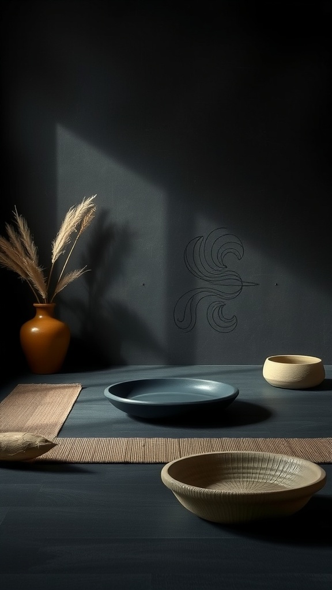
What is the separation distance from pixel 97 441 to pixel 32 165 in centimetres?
233

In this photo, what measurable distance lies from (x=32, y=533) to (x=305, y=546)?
0.60m

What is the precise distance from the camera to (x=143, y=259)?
157 inches

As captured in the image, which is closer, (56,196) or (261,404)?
(261,404)

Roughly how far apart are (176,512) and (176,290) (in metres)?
2.54

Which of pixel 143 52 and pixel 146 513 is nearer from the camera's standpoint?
pixel 146 513

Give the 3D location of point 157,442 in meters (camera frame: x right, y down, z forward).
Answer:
(-0.03, 0.50, 2.10)

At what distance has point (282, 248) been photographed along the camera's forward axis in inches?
157

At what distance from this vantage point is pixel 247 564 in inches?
49.1

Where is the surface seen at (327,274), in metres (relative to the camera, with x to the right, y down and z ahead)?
(1.04, -0.13, 4.00)

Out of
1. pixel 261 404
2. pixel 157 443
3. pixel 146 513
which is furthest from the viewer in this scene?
pixel 261 404

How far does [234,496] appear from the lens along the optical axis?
1313mm

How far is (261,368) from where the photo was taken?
387 centimetres

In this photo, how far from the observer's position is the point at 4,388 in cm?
319

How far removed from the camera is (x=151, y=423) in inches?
94.4

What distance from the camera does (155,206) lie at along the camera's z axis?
3980mm

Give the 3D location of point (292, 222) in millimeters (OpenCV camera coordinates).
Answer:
(818, -468, 3996)

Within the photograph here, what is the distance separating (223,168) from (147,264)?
79cm

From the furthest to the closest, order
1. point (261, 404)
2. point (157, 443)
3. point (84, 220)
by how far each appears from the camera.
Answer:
point (84, 220) > point (261, 404) > point (157, 443)

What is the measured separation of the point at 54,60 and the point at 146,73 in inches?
23.1

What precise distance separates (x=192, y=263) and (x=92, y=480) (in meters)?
2.38

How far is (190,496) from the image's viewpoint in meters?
1.36
